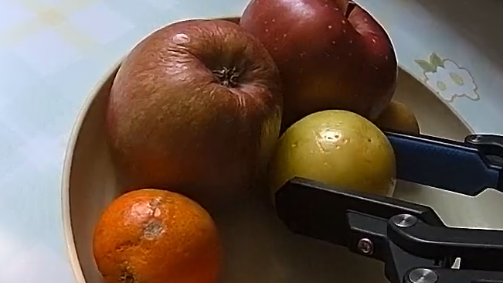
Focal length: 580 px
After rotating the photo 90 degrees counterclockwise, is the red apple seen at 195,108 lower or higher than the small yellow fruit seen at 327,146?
lower

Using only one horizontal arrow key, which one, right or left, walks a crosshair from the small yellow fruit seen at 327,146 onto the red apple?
left

